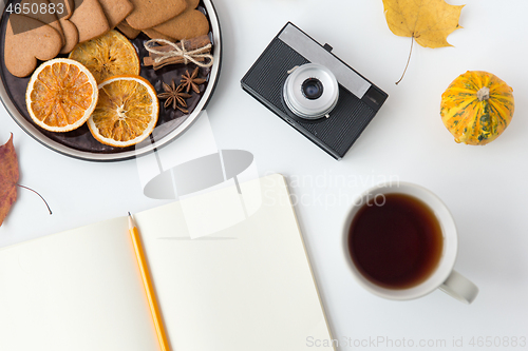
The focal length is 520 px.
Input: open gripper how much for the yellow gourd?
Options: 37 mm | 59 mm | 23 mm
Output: 59 mm
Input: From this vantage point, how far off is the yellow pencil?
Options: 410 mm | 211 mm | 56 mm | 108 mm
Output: 410 mm
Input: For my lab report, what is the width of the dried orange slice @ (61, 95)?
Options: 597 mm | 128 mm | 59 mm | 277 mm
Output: 59 mm
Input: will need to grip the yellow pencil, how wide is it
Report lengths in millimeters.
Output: 7 mm
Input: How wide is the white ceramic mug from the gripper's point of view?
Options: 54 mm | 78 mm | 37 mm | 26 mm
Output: 78 mm
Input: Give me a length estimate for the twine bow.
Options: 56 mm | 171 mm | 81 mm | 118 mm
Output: 56 mm
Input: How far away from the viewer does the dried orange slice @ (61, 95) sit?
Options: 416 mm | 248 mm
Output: 416 mm
